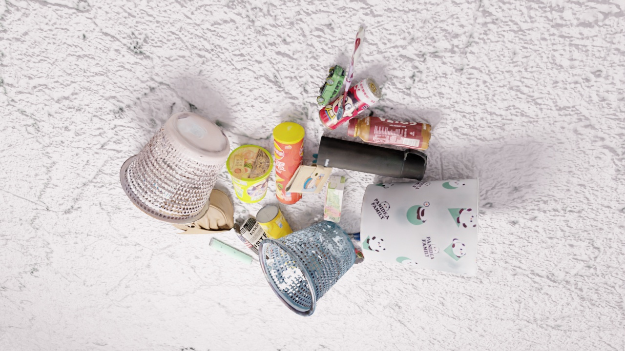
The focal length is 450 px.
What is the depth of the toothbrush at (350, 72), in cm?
87.6
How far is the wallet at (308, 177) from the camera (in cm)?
107.9
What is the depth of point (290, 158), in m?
1.040
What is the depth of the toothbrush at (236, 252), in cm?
142.6
